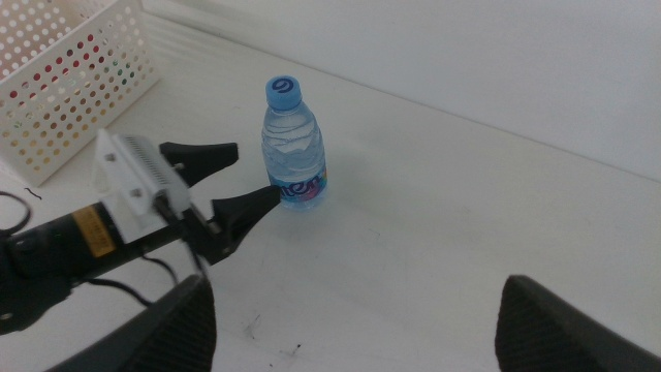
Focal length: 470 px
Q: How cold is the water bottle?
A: Can't tell from the photo
Q: The gripper needs to line up with the bottle located at column 294, row 155; what side-to-side move does that take? (Unit: millimeters) No need to be exact. Answer in a sentence.
A: Seen from the wrist camera, the bottle located at column 294, row 155 is offset from the fingertips by 42 mm left.
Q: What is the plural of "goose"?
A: Geese
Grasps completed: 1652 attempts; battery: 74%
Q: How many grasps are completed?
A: 1652 attempts
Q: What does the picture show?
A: A black robotic gripper reaches toward an upright object on a pale surface, with a perforated white container in the corner.
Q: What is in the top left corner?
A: A white container with holes
